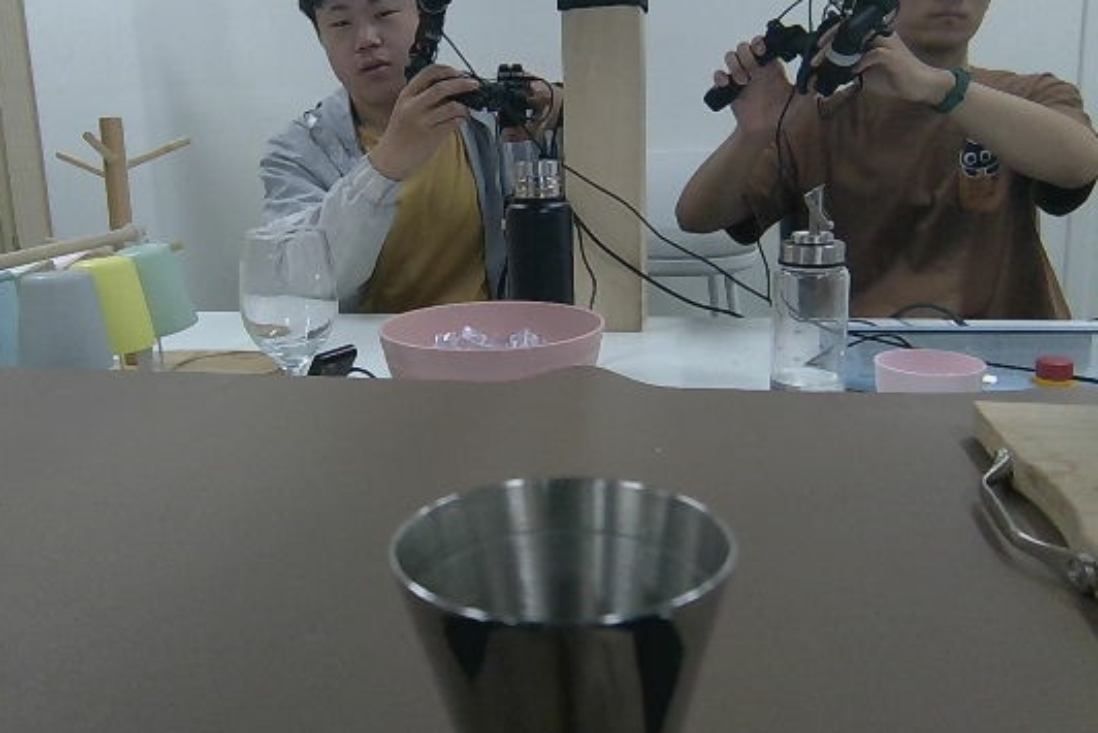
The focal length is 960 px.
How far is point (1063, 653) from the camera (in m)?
0.301
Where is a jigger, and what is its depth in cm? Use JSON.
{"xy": [560, 595], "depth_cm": 15.4}
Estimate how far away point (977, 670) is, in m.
0.294
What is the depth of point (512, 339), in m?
0.889
